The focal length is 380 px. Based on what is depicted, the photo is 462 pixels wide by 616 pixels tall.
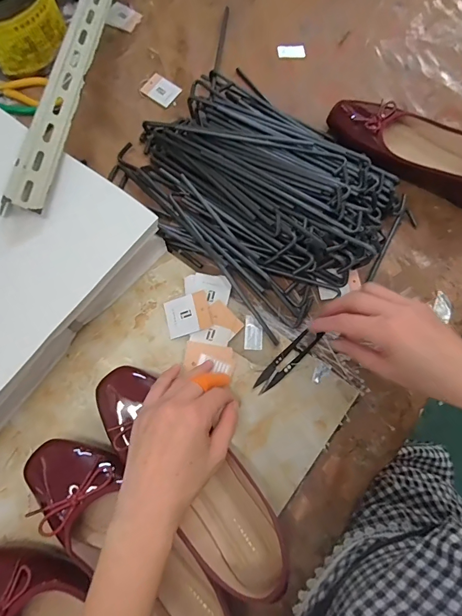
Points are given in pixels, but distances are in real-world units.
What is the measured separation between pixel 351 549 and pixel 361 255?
0.31 m

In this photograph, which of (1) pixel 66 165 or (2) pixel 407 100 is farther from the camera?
(2) pixel 407 100

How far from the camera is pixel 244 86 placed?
0.53 meters

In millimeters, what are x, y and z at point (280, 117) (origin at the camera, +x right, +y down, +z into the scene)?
(66, -253, 498)

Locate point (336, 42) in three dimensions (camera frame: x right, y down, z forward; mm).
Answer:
(159, -402, 567)

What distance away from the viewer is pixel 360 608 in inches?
10.15

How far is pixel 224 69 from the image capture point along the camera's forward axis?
547 millimetres

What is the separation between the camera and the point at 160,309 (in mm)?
432

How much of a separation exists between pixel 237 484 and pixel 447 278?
0.34m

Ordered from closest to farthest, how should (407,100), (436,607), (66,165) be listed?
(436,607) → (66,165) → (407,100)

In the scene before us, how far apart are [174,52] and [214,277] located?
366 millimetres

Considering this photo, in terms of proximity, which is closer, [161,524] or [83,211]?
[161,524]

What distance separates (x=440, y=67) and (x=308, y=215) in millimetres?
353

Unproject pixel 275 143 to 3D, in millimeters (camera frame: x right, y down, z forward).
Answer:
(57, -207, 473)

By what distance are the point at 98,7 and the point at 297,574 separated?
2.245ft

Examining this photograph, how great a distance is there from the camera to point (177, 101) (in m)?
0.54

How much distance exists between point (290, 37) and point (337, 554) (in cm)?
68.4

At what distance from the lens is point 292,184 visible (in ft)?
1.47

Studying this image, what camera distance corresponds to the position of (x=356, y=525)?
406mm

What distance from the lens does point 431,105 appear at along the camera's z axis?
536 millimetres

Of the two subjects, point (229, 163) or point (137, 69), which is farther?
point (137, 69)

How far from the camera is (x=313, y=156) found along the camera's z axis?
46.2 cm

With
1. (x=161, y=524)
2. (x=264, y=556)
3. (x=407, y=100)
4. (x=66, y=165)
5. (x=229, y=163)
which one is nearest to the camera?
(x=161, y=524)
